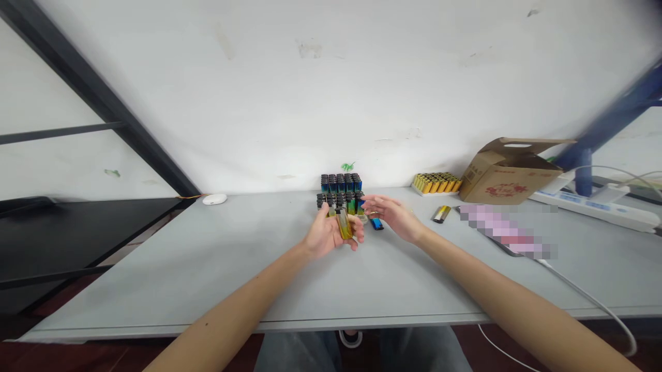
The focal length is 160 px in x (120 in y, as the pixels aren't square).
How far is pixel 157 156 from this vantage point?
1.446 ft

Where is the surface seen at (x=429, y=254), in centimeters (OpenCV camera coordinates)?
(15.6, 14.7, 27.0)

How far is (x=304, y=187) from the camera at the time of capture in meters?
0.548

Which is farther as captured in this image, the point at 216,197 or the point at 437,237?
the point at 216,197

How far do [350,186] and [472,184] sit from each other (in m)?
0.327

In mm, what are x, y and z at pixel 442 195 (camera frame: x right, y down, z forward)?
(331, 35, 505)

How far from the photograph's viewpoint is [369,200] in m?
0.335

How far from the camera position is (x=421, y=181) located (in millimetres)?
494

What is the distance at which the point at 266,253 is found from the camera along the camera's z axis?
1.055ft

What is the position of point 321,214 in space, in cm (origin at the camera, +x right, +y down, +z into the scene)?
(-2.2, 6.1, 27.4)

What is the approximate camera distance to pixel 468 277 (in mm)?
238

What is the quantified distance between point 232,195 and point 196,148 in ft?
0.689

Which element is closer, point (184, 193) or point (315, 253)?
point (315, 253)

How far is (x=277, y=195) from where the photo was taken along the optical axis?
0.545 metres

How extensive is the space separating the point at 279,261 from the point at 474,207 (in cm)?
60.1

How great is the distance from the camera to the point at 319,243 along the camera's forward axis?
25.5 cm

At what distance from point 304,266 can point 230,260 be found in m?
0.152

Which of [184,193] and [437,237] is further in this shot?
[184,193]

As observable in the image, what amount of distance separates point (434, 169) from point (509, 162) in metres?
0.167

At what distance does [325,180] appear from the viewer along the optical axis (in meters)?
0.471

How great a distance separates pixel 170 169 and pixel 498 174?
33.75 inches
